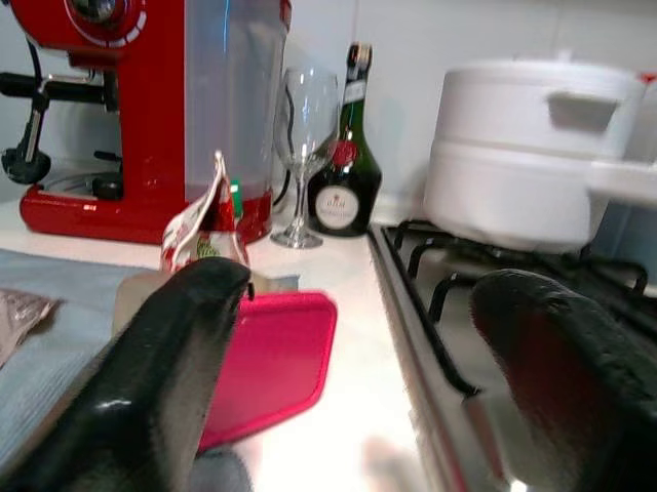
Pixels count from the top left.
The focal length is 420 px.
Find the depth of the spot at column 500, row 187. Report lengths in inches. 15.4 inches
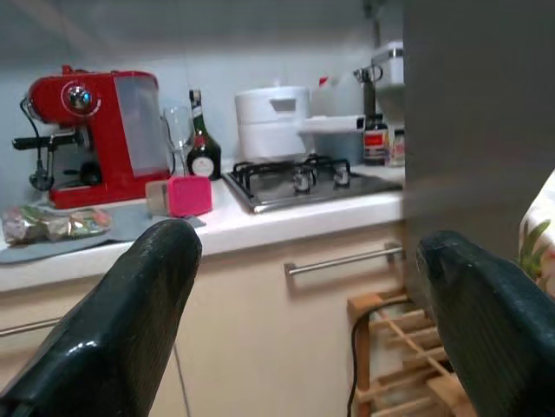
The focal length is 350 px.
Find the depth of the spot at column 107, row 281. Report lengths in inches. 2.7 inches
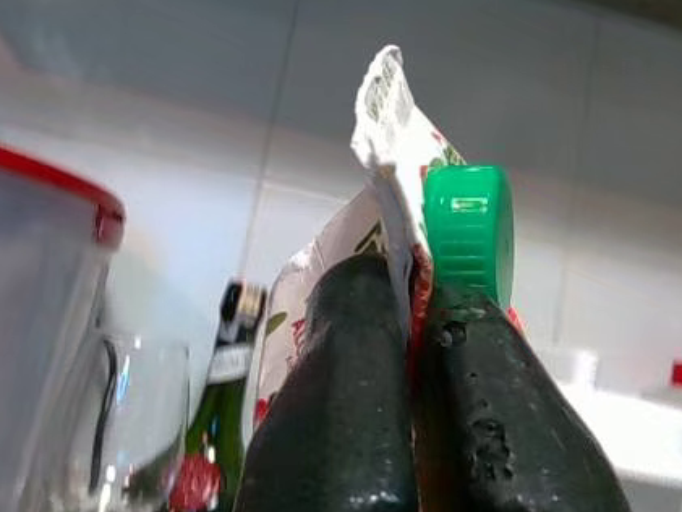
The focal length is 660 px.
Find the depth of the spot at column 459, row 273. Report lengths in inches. 3.7 inches
